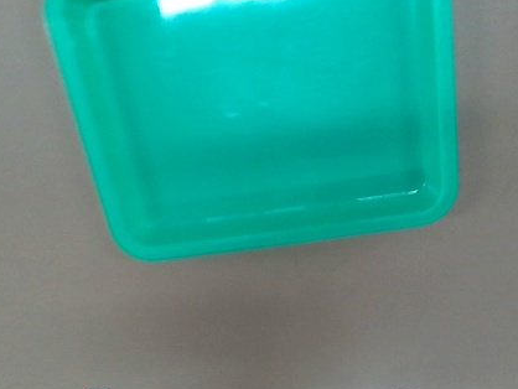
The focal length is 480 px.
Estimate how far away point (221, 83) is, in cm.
43.1
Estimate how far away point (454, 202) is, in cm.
47.1
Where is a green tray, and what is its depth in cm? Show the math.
Location: (257, 243)
Edge pixels: (74, 113), (453, 62)
Size in the image = √((453 − 74)² + (113 − 62)²) = 382 px
True size ≈ 32.9 cm
Depth = focal length × true size / size in the image = 480 × 32.9 / 382 = 41.3 cm
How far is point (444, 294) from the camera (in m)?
0.510
